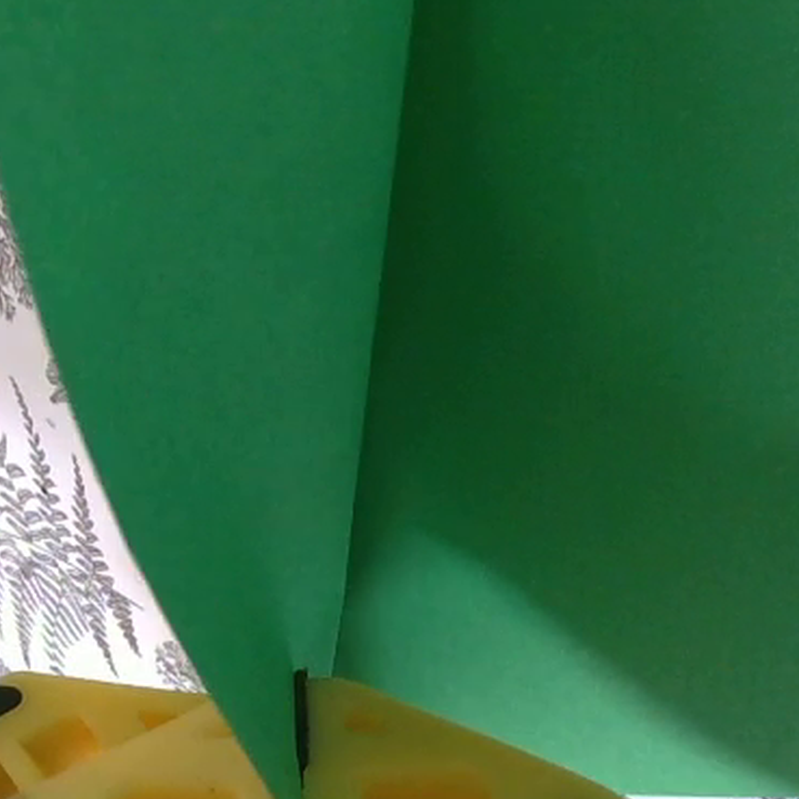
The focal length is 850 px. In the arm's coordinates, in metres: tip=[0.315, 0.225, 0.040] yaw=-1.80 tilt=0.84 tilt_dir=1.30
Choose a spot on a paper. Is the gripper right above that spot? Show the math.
Paper: at (566, 310)
Spot straight below the gripper: (450, 615)
Gap right in the image: about 0.010 m
Gap up in the image: about 0.043 m
Image right, in the arm's axes = (cos(yaw), sin(yaw)) = (cos(-1.80), sin(-1.80)) = (-0.227, -0.974)
Image up, in the arm's axes = (-sin(yaw), cos(yaw)) = (0.974, -0.227)
Move = gap right * image right + gap up * image up = 0.010 * (-0.227, -0.974) + 0.043 * (0.974, -0.227) = (0.040, -0.020) m
New position = tip + move = (0.315, 0.225) + (0.040, -0.020) = (0.355, 0.205) m
Length of the move = sqrt(0.040^2 + (-0.020)^2) = 0.045 m
Lined up (within 0.02 m)? 0.045 >= 0.02, so no
